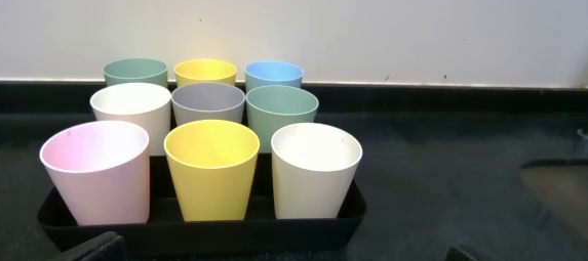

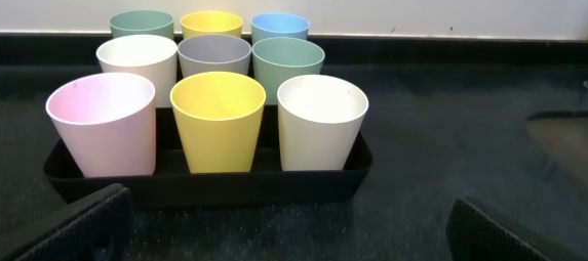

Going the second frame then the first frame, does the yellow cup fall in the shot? yes
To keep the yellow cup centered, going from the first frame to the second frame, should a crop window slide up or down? up
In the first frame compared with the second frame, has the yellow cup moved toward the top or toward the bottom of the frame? toward the bottom
